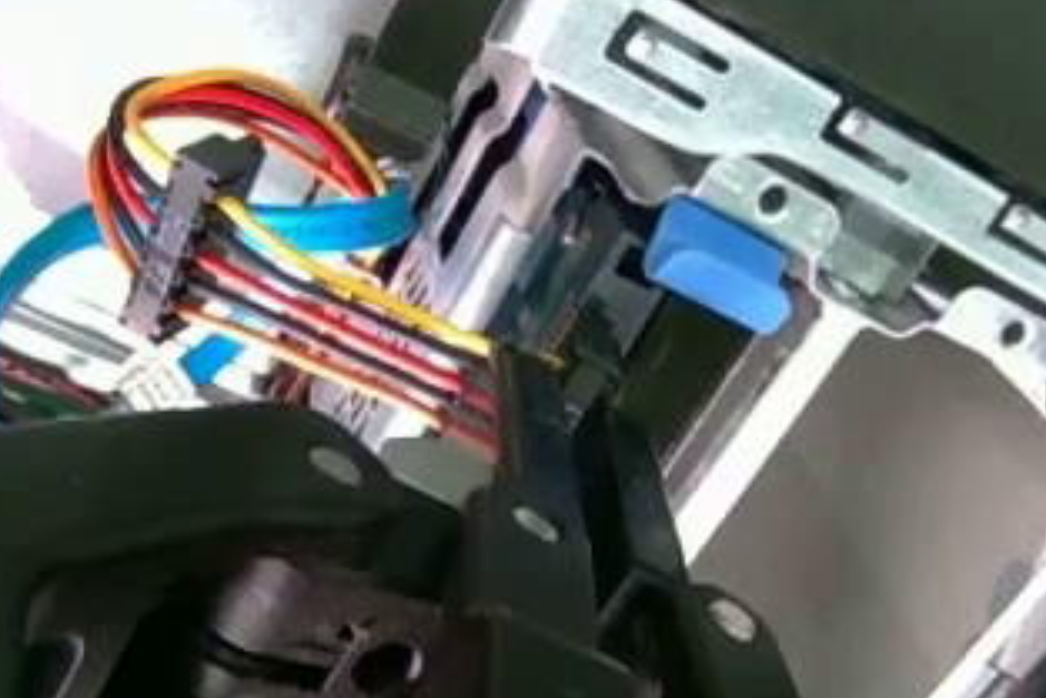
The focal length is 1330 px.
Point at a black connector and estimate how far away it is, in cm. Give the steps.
Location: (215, 168)
Edge pixels: (128, 307), (236, 138)
Apparent size = sqrt((236 - 128)**2 + (307 - 138)**2) = 201 px
Physical size ~ 2.5 cm
Distance = focal length * physical size / apparent size = 1330 * 2.5 / 201 = 16.5 cm
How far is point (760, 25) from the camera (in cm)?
12.2
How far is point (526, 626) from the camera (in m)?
0.097
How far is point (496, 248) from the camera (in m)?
0.162
